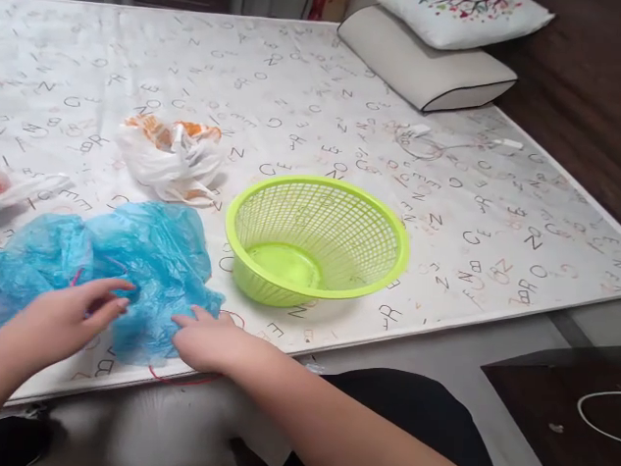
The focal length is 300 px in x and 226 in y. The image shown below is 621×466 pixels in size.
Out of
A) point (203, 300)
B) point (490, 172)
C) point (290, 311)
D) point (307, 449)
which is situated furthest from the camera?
point (490, 172)

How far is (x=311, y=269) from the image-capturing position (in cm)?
64.0

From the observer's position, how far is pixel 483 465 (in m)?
0.334

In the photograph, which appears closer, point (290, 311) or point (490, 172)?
point (290, 311)

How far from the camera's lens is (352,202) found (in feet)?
1.712

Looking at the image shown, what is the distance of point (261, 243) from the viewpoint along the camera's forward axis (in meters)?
0.613

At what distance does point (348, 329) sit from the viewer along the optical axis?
0.576 meters

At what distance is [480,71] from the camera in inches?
46.90

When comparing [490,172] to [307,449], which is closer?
[307,449]

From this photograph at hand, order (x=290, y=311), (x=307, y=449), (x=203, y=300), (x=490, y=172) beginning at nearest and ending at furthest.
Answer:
(x=307, y=449), (x=203, y=300), (x=290, y=311), (x=490, y=172)

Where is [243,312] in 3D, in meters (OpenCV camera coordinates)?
(-0.119, 0.192, 0.525)

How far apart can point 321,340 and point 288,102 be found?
2.893 ft

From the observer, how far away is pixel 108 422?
58.0 centimetres

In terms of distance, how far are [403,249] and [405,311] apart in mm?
272

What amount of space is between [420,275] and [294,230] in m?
0.331

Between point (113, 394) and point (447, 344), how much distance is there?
1.096 metres

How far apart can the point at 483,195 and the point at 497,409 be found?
0.871 m

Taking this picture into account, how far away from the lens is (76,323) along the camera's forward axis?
9.15 inches

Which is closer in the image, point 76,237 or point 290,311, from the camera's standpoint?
point 76,237

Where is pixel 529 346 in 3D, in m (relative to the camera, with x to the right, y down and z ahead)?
(0.827, 0.597, 1.344)

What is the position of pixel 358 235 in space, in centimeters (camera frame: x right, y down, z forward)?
(7.5, 0.9, 54.9)

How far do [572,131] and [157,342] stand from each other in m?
1.404

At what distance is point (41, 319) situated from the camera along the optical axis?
8.19 inches
